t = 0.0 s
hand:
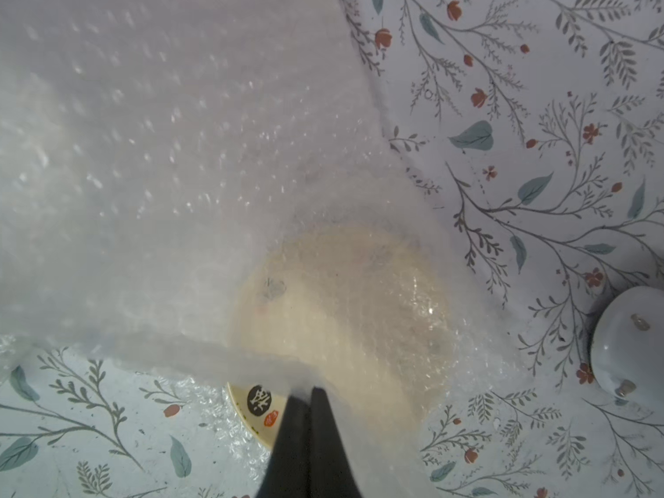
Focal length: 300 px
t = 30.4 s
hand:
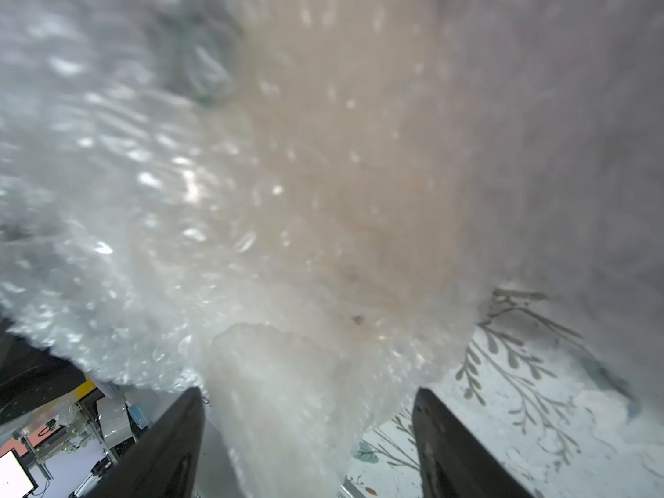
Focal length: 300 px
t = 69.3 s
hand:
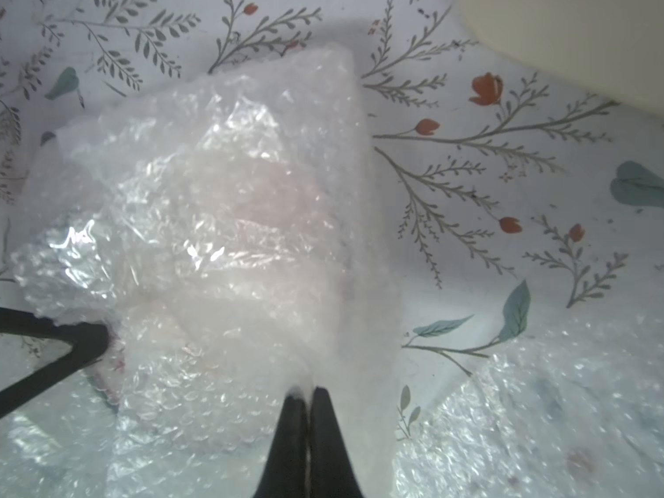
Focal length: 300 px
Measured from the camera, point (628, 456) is 0.15m away.
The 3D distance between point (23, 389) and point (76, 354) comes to 0.02m.
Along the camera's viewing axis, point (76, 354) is 0.14m out.
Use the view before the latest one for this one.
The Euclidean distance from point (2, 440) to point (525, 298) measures 0.41m.
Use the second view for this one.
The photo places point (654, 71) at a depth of 0.07m.
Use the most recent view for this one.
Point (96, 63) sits 0.19m from the camera.
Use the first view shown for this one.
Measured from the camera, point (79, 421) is 0.18m away.
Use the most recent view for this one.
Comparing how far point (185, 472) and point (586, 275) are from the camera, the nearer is point (586, 275).
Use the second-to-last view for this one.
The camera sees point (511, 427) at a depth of 0.13m.
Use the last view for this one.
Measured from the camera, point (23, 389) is 0.12m away.
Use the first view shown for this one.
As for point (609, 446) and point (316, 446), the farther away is point (609, 446).
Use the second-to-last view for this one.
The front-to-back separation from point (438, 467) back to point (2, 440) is 0.16m.
